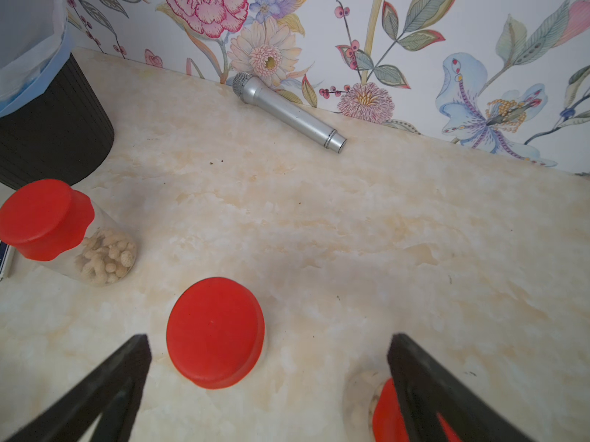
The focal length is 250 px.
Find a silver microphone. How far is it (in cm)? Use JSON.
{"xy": [250, 89], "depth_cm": 44.0}
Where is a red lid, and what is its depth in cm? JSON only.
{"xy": [216, 319], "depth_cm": 17.4}
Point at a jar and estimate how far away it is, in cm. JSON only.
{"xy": [59, 229], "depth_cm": 22.1}
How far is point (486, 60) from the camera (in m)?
0.316
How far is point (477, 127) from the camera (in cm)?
38.1
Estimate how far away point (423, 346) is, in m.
0.278
